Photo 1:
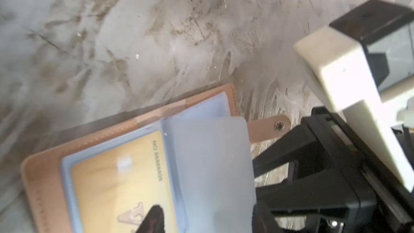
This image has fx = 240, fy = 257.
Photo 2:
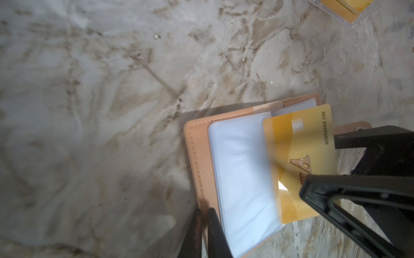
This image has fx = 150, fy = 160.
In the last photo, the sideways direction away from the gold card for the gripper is left.
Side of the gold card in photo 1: left.
